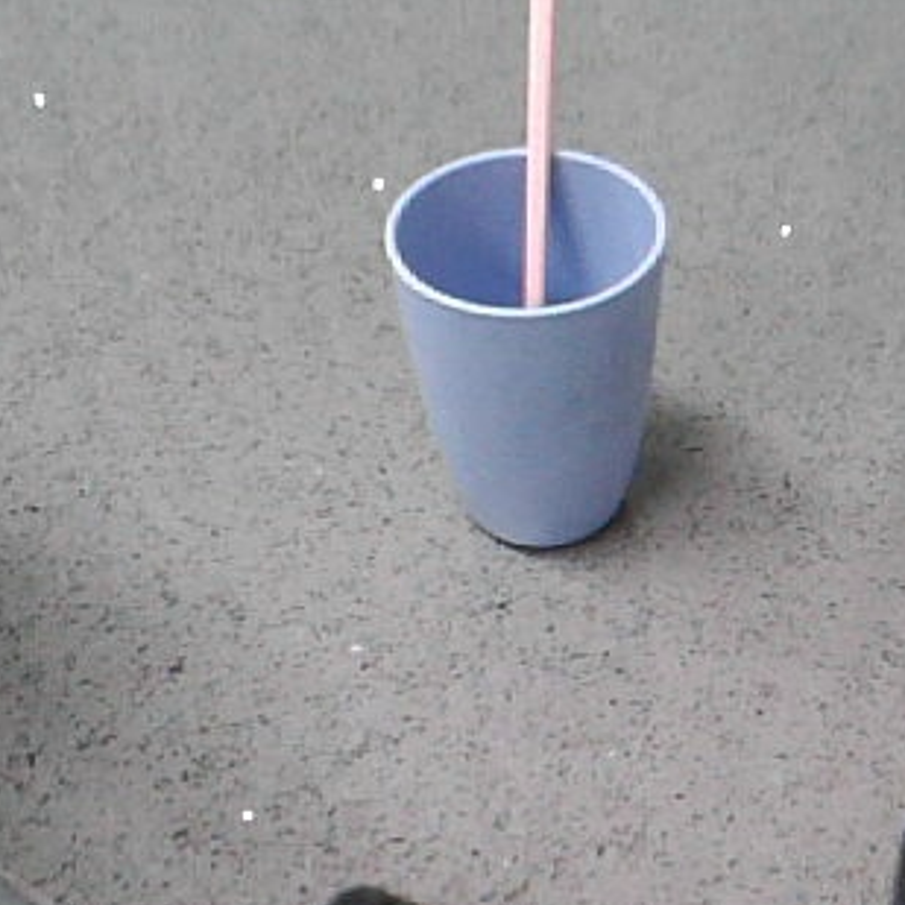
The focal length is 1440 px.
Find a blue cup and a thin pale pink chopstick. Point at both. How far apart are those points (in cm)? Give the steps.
Blue cup: pixel (537, 393), depth: about 39.9 cm
Thin pale pink chopstick: pixel (537, 247), depth: about 42.8 cm
Difference across the image: about 4.7 cm
Depth difference = 42.8 - 39.9 = 2.9 cm
Distance = sqrt(difference across the image^2 + depth difference^2) = sqrt(4.7^2 + 2.9^2) = 5.5 cm
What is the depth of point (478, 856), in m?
0.390
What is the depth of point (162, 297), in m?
0.551
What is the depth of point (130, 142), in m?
0.621
